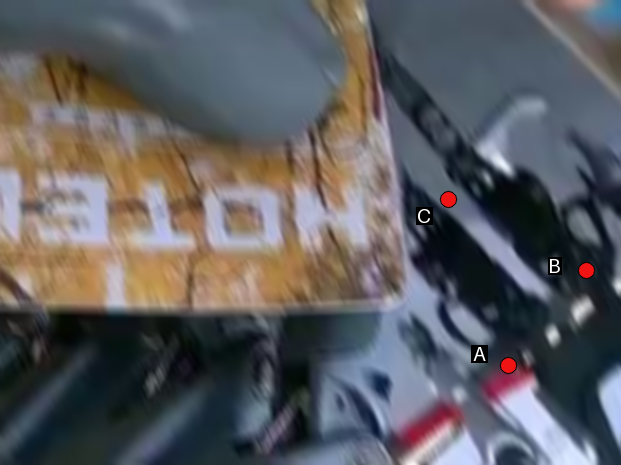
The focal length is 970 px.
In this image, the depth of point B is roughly 209 cm.
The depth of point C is 229 cm.
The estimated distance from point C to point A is 42 cm.
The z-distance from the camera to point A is 215 cm.
